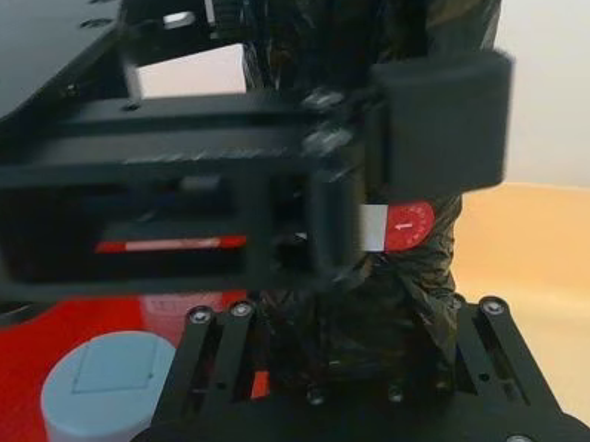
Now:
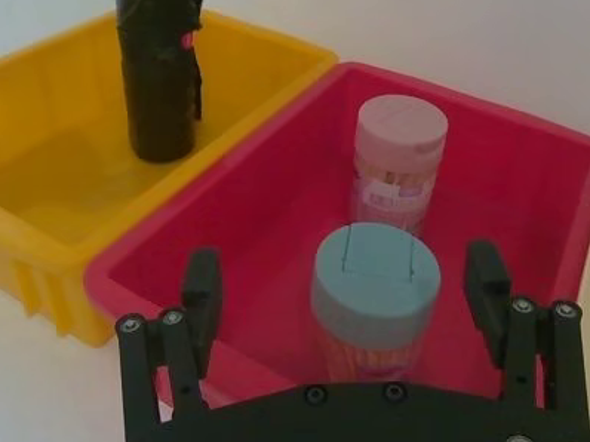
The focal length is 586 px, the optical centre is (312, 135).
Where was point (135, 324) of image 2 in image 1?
on the gripper
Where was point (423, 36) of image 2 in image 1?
hidden
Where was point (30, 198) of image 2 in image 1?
out of view
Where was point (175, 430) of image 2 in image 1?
on the gripper
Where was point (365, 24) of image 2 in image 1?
hidden
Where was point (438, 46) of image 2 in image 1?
hidden
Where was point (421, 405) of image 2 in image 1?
on the gripper
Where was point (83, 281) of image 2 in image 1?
out of view
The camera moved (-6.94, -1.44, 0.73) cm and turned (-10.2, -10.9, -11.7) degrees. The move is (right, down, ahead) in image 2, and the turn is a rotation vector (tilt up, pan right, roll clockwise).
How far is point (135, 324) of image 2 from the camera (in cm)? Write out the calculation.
In image 1: it moves with the camera, so can't triangulate
Depth ≈ 14.8 cm
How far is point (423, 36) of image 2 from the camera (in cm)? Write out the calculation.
In image 1: hidden, so can't triangulate
Depth ≈ 46.5 cm
